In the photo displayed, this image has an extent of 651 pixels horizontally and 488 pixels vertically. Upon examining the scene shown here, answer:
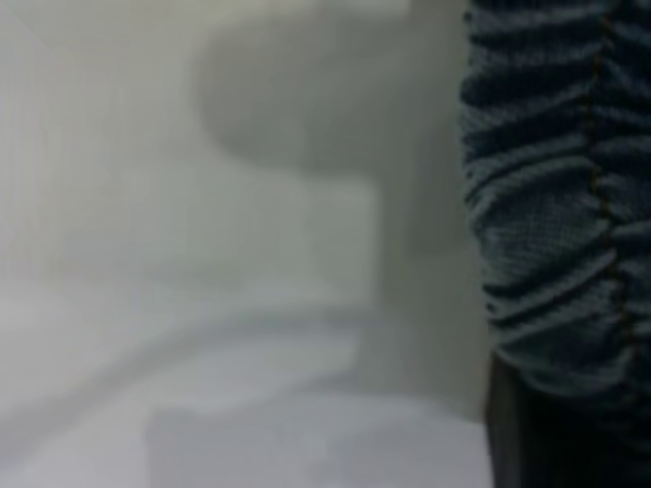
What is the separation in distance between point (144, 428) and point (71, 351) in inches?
0.66

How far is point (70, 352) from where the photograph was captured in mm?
98

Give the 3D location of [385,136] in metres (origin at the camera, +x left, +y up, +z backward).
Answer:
(-0.008, 0.018, -0.099)

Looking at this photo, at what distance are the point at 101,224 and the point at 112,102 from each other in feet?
0.062

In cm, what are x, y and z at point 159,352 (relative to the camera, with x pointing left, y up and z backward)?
(2.7, -1.6, -9.9)

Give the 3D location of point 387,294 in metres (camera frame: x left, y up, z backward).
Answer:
(-0.009, -0.007, -0.101)

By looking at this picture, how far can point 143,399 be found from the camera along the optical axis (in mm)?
100

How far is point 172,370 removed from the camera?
0.100 metres

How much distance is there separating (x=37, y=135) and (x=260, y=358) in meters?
0.048

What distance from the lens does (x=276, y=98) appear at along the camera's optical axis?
97 mm

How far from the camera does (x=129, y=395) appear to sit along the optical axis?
0.327 feet

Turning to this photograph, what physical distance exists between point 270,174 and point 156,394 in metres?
0.040

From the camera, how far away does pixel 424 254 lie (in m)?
0.101

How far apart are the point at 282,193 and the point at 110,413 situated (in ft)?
0.145

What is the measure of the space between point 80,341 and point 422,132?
0.207ft

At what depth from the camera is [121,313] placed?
0.098 meters

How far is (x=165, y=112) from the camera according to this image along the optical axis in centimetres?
9.6

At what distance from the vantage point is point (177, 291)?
0.099 metres
